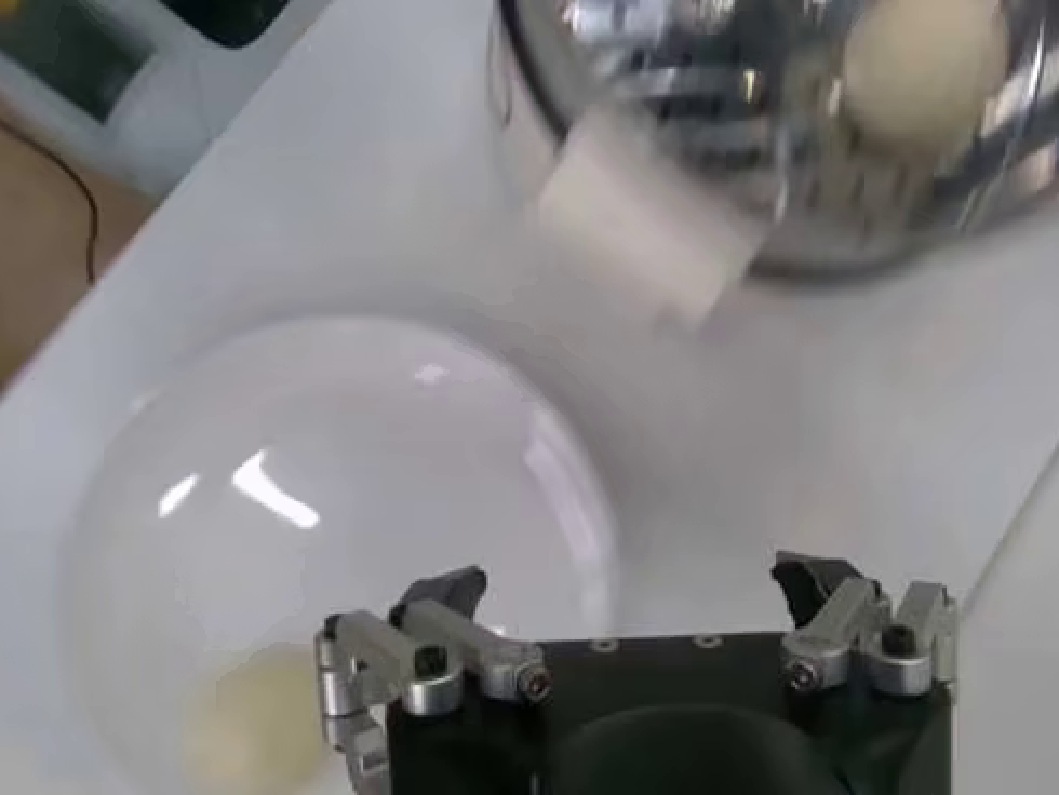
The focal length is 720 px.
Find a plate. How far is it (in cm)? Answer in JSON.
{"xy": [344, 463], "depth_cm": 43.3}
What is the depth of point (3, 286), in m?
1.037
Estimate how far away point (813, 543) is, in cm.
50.9
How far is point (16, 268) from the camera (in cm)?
104.0
